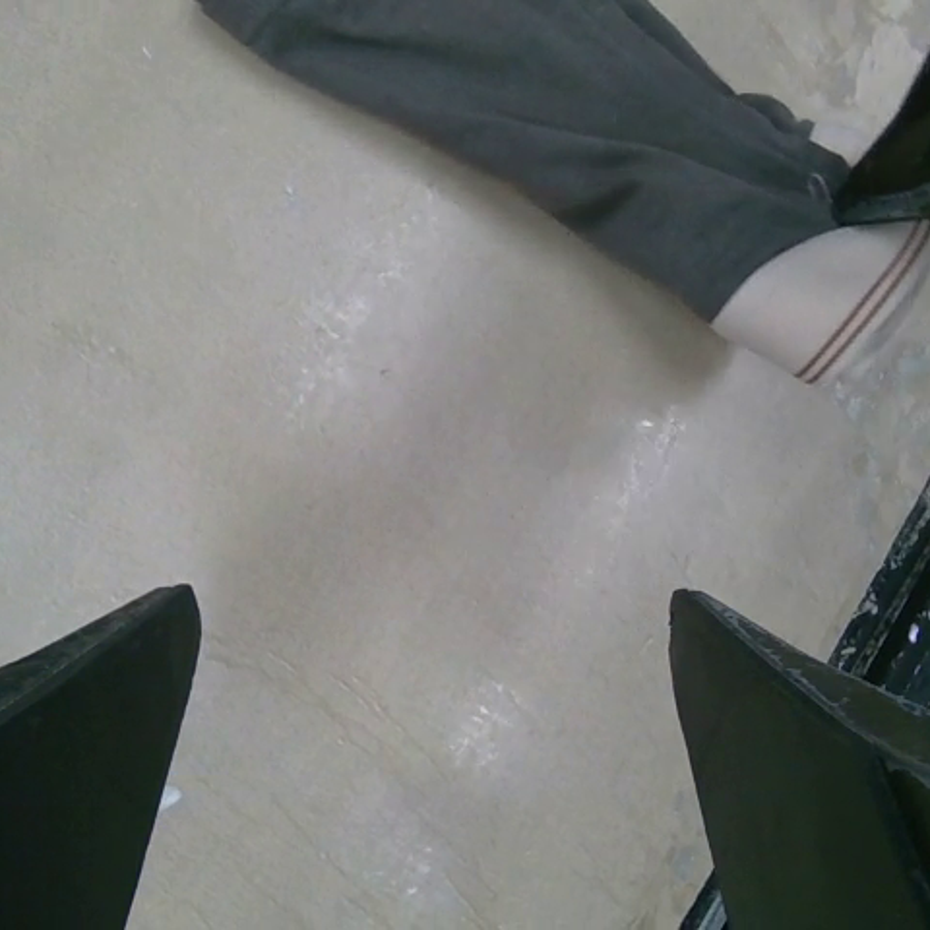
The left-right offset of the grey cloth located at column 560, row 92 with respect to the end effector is 0.034 meters to the right.
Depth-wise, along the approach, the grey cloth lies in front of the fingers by 0.176 meters.
